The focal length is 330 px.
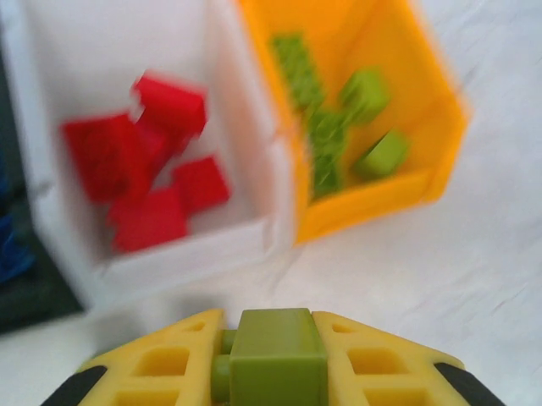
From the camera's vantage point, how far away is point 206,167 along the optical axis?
0.22m

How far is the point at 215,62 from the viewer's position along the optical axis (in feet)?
0.76

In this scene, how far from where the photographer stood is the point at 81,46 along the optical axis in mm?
216

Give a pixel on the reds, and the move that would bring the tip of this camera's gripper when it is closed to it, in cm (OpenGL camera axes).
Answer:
(144, 178), offset (-7.3, 5.1, -10.5)

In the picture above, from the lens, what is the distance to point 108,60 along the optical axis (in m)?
0.24

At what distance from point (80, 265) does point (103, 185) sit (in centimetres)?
4.9

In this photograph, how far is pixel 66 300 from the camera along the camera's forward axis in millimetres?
170

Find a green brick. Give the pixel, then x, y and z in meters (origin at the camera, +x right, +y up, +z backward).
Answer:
(278, 347), at (0.002, -0.028, -0.065)

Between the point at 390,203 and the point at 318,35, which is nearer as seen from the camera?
the point at 390,203

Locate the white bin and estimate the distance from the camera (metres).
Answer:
(195, 249), 0.185 metres

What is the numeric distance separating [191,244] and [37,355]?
117 mm

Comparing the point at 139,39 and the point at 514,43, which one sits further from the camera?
the point at 514,43

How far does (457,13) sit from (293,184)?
1.005ft

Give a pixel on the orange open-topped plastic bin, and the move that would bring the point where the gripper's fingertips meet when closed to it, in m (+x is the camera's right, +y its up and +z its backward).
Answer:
(364, 207), offset (0.063, 0.033, -0.122)

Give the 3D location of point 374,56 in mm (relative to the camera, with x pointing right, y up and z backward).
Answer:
(84, 115, -256)

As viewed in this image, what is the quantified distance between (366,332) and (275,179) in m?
0.11

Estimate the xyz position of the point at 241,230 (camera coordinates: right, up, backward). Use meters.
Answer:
(-0.014, -0.015, -0.190)

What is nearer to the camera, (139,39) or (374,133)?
(139,39)

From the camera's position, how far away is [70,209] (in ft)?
0.53

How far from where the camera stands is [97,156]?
0.597ft

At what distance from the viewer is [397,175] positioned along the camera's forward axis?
244mm
